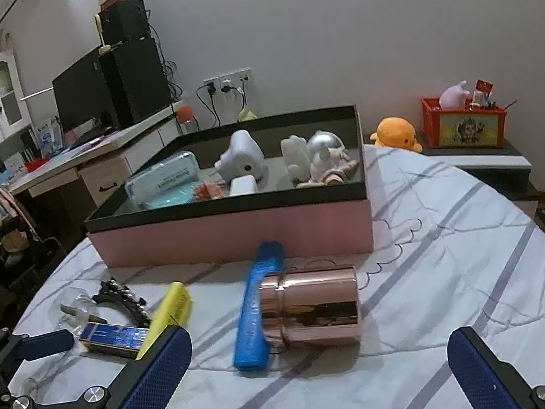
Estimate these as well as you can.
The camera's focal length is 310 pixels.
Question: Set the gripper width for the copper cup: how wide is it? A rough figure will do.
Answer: 50 mm

